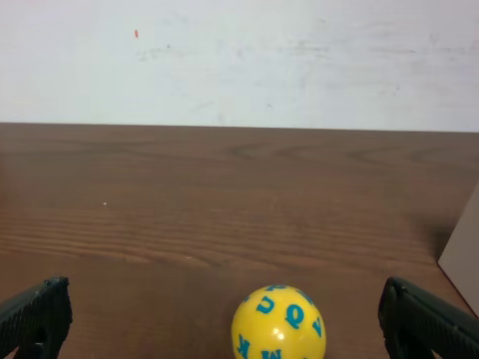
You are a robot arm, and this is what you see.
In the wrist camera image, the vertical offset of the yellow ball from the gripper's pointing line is 0.098 meters down.
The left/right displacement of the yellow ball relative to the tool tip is 0.036 meters to the right.
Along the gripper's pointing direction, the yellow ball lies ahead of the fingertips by 0.072 meters.
